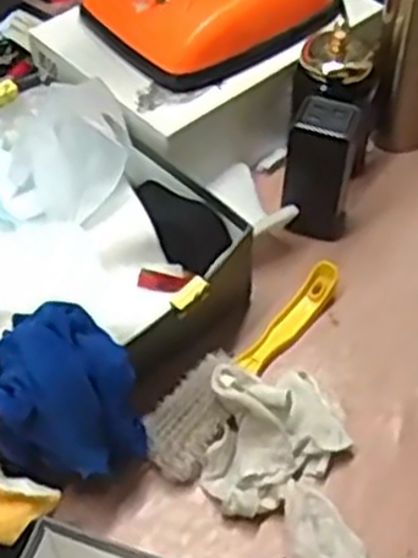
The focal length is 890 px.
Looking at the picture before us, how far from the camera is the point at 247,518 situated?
678mm

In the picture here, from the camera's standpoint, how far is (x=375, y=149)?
919 millimetres

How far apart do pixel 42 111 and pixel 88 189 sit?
8.5 centimetres

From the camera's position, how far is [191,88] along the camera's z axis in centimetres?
81.6

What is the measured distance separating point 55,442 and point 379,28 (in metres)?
0.508

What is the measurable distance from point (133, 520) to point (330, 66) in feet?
1.378

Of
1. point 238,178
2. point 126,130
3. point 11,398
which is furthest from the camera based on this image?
point 238,178

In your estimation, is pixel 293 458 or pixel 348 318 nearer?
pixel 293 458

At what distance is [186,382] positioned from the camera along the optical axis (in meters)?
0.720

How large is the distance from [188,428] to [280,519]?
9.3 centimetres

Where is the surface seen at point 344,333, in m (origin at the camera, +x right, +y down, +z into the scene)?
(0.118, 0.047, 0.795)

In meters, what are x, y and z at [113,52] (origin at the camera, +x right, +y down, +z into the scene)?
(-0.094, -0.222, 0.858)

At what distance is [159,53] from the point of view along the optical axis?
84.4 cm

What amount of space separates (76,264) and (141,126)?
139 millimetres

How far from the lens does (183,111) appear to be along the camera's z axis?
31.60 inches

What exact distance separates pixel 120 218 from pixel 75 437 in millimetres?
229

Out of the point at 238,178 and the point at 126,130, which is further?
the point at 238,178

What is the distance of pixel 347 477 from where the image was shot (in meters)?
0.700

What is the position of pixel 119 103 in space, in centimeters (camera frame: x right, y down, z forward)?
(-8.2, -16.0, 80.6)

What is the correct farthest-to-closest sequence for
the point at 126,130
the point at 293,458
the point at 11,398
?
1. the point at 126,130
2. the point at 293,458
3. the point at 11,398

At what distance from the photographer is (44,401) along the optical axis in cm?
62.2

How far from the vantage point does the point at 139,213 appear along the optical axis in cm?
79.5

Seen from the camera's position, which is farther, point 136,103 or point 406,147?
point 406,147
